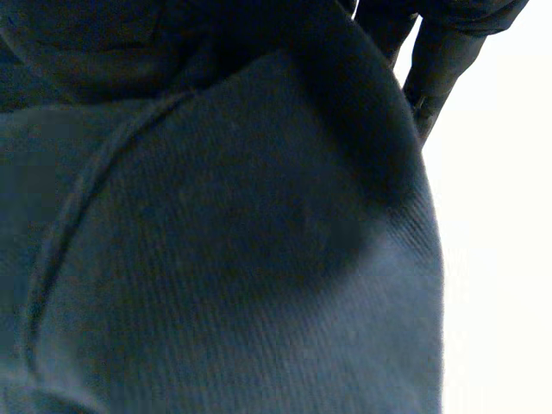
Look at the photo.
Question: Work out whether the spot at pixel column 530, row 360 or the spot at pixel column 547, row 125 is the more distant one.
Answer: My answer is the spot at pixel column 547, row 125.

Question: Between the spot at pixel column 530, row 360 and the spot at pixel column 530, row 25, how far is it (inches)?
Answer: Estimated: 22.9 in.

Question: Depth estimate for the spot at pixel column 465, row 147, please. (in inches)
Answer: The camera is 22.5 in from the spot at pixel column 465, row 147.

Question: The spot at pixel column 530, row 25 vs the spot at pixel column 453, row 247: is the first one farther from the camera?
Answer: Yes

Question: Could you tell me how far apart the spot at pixel column 453, row 247 and the spot at pixel column 540, row 175 really are (inches)?
Answer: Around 7.2 in, point to point.

Question: From this vantage point, how far off is the spot at pixel column 547, row 122 (inches)?
Answer: The depth is 22.0 in.

Question: What depth would a depth sensor at the camera report for the spot at pixel column 540, row 175 (inches)?
Answer: Roughly 21.0 in.

